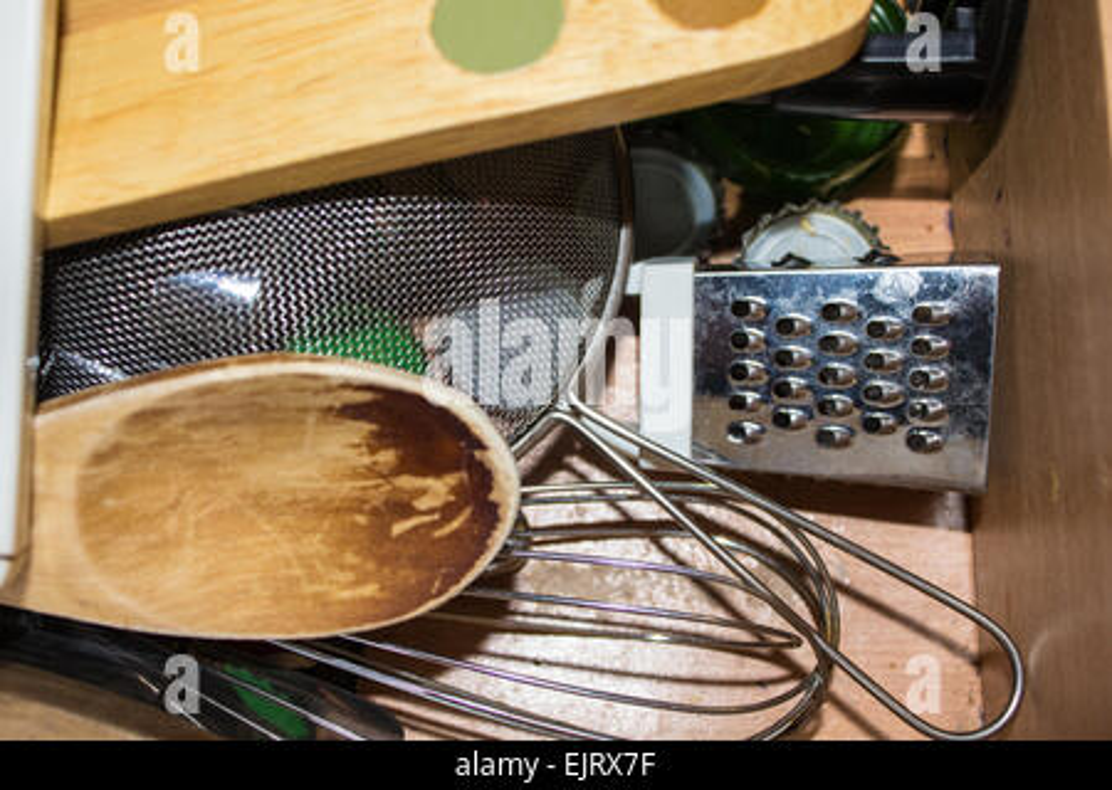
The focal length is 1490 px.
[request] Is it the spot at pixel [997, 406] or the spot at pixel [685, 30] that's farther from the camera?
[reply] The spot at pixel [997, 406]
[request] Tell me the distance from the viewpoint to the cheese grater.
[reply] 32.9 cm
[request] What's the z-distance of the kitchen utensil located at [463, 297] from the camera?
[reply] 32.6 cm
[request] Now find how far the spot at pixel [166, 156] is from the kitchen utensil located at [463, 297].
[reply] 7.0 cm
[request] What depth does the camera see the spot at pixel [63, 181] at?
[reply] 29.3 cm
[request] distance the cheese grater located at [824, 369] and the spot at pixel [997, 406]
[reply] 4.1 cm
